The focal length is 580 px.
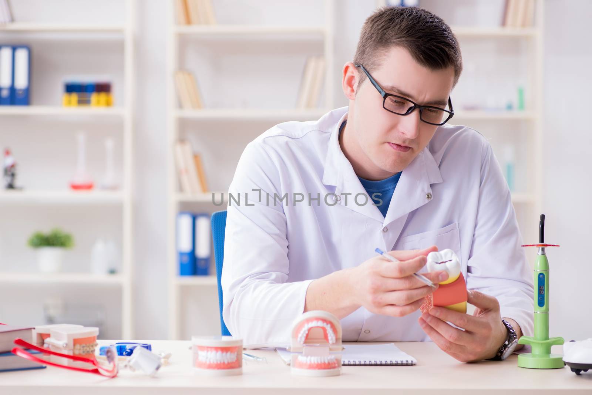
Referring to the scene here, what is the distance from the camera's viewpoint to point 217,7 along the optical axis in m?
3.11

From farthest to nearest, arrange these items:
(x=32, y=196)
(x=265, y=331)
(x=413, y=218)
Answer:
(x=32, y=196) > (x=413, y=218) > (x=265, y=331)

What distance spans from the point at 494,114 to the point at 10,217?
259 cm

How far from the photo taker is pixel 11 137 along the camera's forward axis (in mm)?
3127

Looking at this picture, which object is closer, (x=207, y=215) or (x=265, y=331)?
(x=265, y=331)

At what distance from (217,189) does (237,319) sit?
2.04 metres

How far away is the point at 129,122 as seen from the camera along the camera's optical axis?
2.96 metres

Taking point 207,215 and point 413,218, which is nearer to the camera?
point 413,218

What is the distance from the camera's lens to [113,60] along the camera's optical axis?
10.3 ft

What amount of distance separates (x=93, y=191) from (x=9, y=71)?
0.73 m

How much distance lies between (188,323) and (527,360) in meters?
2.47

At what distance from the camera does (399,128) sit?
126 cm

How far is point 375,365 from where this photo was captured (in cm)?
93

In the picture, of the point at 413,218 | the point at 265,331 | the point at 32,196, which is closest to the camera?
the point at 265,331

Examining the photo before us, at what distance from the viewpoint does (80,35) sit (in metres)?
3.10

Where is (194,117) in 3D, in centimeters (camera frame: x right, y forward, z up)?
(-51, 295, 41)

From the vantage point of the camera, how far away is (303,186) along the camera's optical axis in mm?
1406

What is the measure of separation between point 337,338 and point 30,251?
107 inches

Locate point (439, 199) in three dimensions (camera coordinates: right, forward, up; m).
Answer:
(0.35, 1.44, -0.01)

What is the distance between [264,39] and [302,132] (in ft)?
5.72

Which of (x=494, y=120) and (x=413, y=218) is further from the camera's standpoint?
(x=494, y=120)

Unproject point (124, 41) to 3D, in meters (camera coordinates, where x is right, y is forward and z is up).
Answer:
(-0.91, 3.10, 0.83)

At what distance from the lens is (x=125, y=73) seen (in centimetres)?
308
